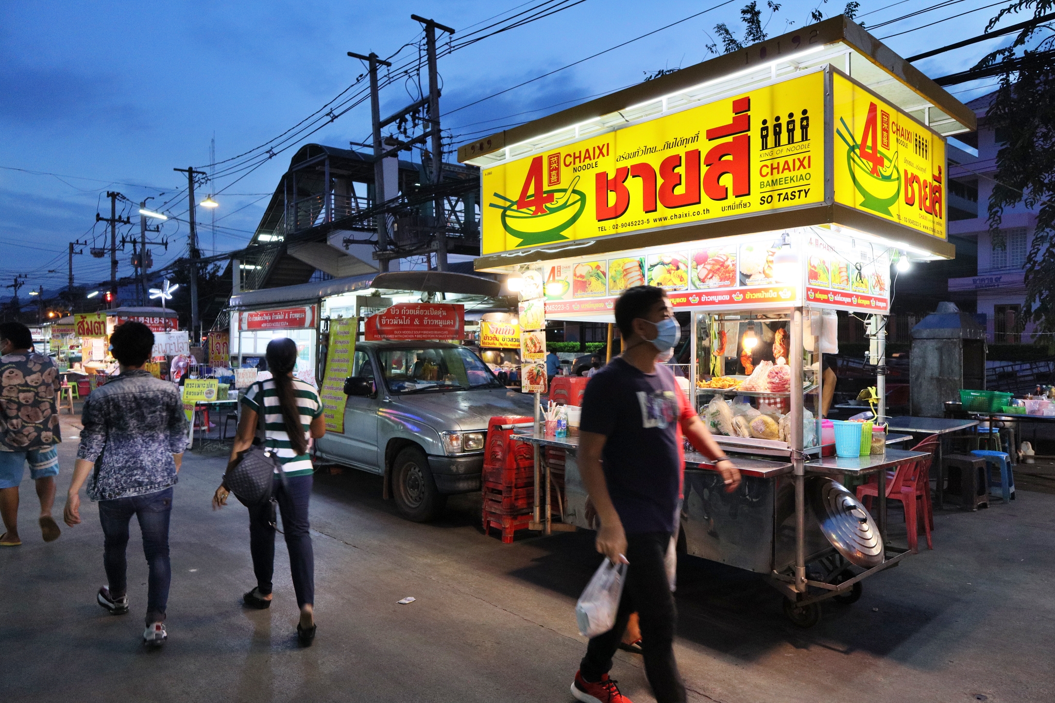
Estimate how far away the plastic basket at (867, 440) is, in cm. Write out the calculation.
Endpoints: (867, 420), (864, 456)
True span ≈ 25.9 cm
Span in pixels = √((867 − 864)² + (456 − 420)²) = 36 px
Focal length ≈ 680 px
Distance = focal length × true span / span in pixels = 680 × 25.9 / 36 = 489.2 cm
